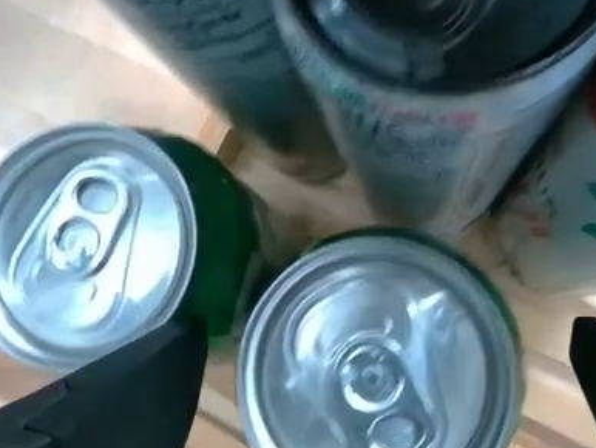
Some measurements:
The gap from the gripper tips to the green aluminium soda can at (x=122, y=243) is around 6.3 centimeters.
